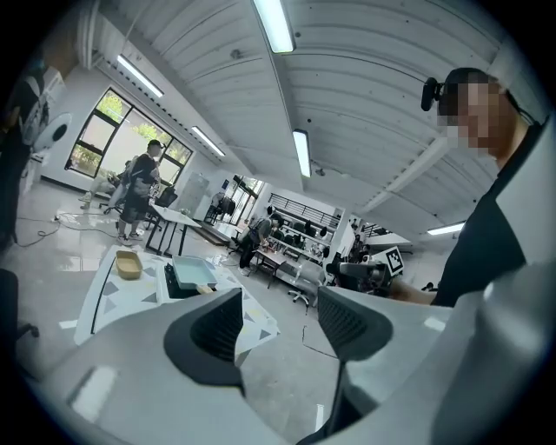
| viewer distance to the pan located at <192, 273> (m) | 0.5 |
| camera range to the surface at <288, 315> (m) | 1.9 |
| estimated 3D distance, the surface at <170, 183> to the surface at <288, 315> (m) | 5.3 |
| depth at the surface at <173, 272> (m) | 0.4 |
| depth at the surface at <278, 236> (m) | 3.4 |
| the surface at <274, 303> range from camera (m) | 2.1 |
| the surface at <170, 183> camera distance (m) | 3.7 |
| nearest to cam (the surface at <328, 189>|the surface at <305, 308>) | surface at <305, 308> |
